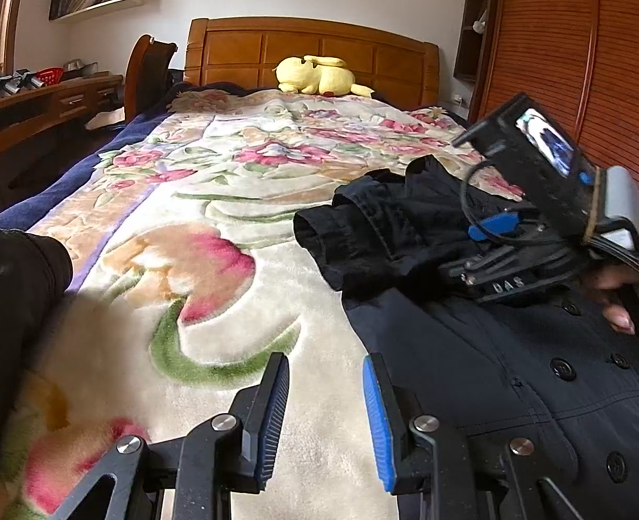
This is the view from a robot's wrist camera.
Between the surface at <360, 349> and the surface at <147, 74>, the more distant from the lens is the surface at <147, 74>.
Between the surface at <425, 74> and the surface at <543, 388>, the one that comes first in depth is the surface at <543, 388>.
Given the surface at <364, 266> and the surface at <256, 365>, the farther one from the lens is the surface at <364, 266>.
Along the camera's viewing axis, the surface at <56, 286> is 18.9 cm out.
